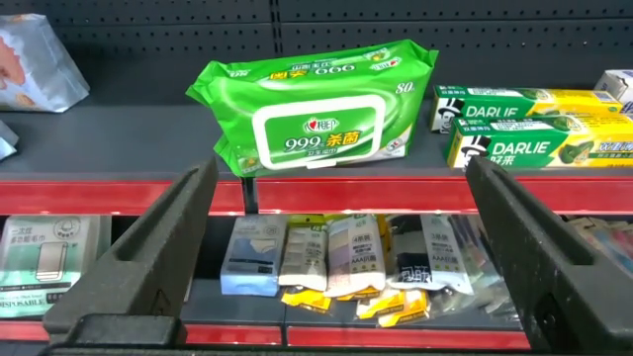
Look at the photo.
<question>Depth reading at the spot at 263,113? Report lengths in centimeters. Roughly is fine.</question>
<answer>approximately 29 cm</answer>
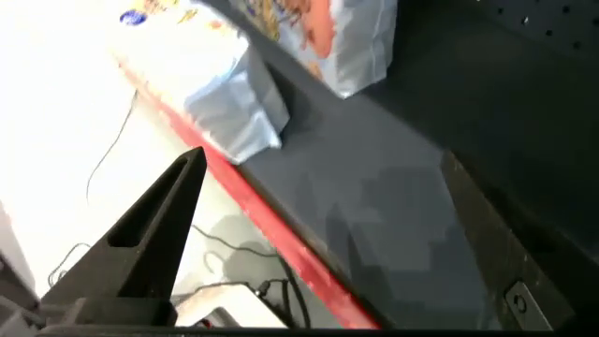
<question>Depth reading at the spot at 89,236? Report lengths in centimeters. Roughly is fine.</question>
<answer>approximately 134 cm</answer>
